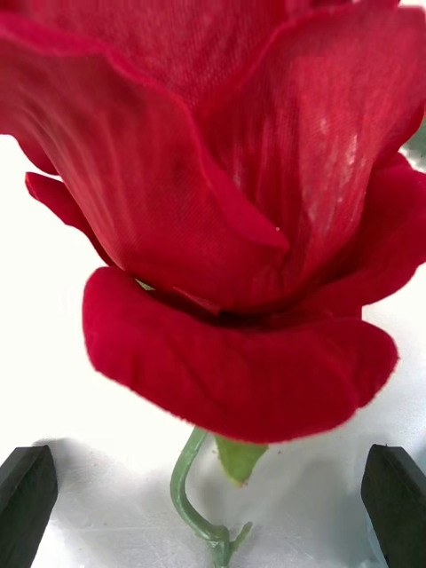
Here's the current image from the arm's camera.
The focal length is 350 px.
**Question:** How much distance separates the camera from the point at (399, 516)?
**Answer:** 8.7 centimetres

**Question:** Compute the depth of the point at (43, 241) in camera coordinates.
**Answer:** 10.2 centimetres

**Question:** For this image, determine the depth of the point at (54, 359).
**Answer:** 10.5 centimetres

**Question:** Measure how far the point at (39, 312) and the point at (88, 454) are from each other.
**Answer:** 4.7 centimetres

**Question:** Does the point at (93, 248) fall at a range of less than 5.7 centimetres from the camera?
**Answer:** no

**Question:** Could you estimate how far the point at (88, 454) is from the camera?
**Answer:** 10.8 centimetres

